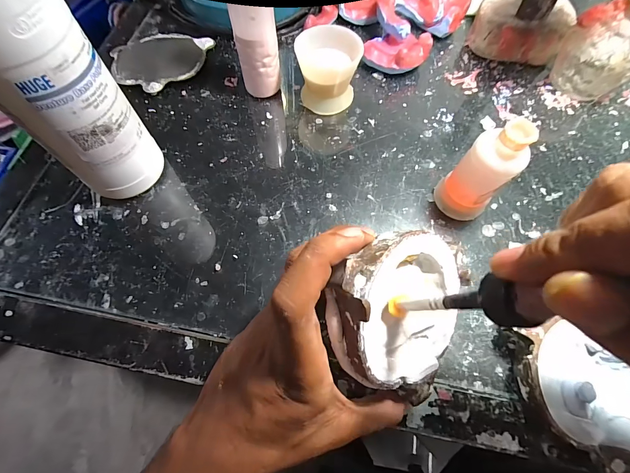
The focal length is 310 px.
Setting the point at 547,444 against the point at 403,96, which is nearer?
the point at 547,444

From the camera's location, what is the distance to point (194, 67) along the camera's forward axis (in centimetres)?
32.5

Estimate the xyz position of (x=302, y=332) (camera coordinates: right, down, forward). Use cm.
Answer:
(-0.5, 4.1, 13.3)

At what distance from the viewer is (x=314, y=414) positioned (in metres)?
0.154

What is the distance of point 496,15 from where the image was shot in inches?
12.88

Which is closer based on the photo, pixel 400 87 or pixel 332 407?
pixel 332 407

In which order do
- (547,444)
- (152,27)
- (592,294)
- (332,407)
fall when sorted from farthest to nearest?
1. (152,27)
2. (547,444)
3. (332,407)
4. (592,294)

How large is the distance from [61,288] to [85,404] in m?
0.914

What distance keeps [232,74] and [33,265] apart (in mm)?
258

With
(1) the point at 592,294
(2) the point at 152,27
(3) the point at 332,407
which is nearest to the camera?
(1) the point at 592,294

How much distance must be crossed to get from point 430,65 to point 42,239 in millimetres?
418

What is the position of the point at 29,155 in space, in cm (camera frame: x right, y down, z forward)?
(-26.4, -7.5, 28.3)

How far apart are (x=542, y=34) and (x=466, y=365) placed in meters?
0.345

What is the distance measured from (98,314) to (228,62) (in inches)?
11.21

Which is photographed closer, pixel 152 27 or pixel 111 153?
pixel 111 153

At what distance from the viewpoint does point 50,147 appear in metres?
0.207

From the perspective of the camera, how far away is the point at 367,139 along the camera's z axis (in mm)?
306

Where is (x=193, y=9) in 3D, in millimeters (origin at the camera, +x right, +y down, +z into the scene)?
(-138, -259, 353)

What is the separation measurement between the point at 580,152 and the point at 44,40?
1.385ft

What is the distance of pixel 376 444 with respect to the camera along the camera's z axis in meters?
0.884

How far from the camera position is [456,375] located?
0.722 feet

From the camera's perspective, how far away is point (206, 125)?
0.306 metres

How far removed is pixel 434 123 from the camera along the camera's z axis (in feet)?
1.030
